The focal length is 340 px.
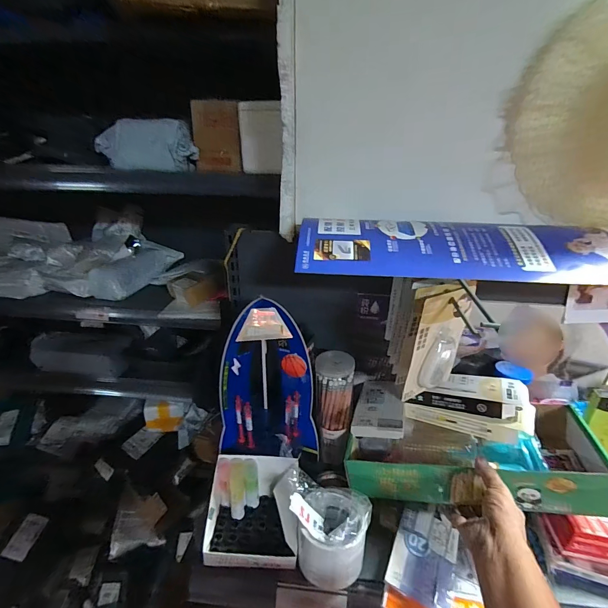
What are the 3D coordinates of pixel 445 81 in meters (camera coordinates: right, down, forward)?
(0.200, -0.316, 0.476)

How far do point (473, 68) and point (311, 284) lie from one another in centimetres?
39.9

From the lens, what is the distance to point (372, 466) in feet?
1.720

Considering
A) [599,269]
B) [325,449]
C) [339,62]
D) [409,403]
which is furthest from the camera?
[325,449]

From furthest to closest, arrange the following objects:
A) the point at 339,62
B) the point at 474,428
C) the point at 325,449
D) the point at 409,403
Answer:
the point at 325,449 → the point at 409,403 → the point at 474,428 → the point at 339,62

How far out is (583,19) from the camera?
41.1cm

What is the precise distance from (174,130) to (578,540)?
3.203 feet

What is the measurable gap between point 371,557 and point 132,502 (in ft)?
3.921

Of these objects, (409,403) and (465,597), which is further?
(409,403)

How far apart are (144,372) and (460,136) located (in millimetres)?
1037

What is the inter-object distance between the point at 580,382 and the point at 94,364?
143.1 centimetres

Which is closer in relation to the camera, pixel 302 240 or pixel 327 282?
pixel 302 240

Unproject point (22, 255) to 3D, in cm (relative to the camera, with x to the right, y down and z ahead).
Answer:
(-82.0, -14.2, 97.8)

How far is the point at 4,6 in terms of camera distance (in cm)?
65.1

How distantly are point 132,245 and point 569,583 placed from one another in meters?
1.188

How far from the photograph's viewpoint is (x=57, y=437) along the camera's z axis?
126.6cm

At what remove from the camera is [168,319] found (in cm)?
79.4

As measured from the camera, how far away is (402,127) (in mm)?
519

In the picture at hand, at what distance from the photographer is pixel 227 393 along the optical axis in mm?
538

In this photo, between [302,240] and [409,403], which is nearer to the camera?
[302,240]

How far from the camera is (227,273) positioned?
623mm

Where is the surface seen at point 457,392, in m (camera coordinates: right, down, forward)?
(0.243, 0.139, 0.530)

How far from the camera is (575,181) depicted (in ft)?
1.567
